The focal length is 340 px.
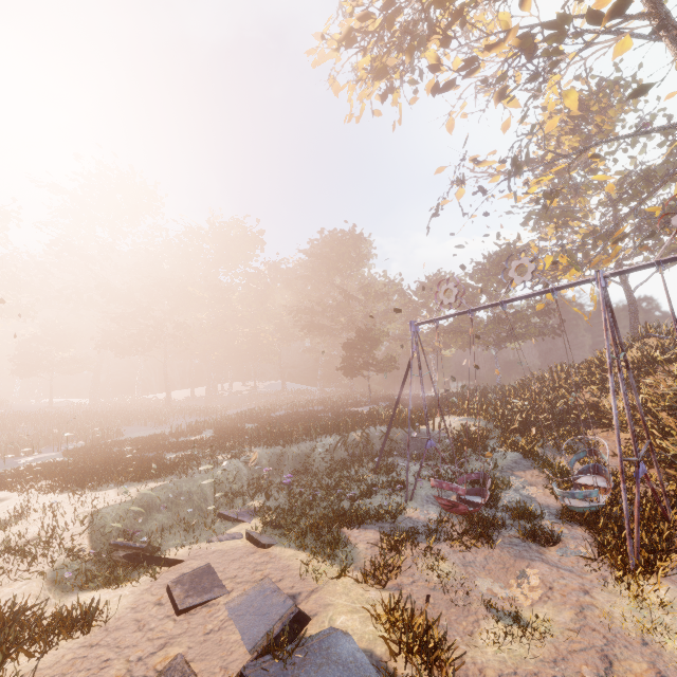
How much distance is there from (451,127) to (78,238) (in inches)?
2438

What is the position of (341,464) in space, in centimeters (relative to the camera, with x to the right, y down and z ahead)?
(14, 651, 1742)

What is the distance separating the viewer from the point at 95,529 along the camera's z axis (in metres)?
10.0

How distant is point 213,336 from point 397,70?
2141 inches

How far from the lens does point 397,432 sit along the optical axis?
19.7 m

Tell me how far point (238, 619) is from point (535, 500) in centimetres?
948

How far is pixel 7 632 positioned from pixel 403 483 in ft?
35.7

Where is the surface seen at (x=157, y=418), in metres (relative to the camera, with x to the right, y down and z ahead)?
(-21.72, 9.56, 40.53)

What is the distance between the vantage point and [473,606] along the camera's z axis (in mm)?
6387

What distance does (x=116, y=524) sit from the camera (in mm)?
9703

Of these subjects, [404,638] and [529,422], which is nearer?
[404,638]

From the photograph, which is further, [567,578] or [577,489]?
[577,489]

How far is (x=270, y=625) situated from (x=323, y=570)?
146cm

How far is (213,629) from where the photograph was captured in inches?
247

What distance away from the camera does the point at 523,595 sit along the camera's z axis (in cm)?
675

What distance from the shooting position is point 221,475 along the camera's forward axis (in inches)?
565

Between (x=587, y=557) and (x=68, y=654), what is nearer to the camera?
(x=68, y=654)

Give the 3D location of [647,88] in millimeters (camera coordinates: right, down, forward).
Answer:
(11626, -9400, 12719)

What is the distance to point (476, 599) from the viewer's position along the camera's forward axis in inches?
258

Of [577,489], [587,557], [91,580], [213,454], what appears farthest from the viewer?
[213,454]

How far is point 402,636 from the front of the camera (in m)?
5.64

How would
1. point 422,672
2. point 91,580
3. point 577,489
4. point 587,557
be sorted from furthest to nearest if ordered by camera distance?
1. point 577,489
2. point 91,580
3. point 587,557
4. point 422,672

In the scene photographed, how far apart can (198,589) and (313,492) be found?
6.10m
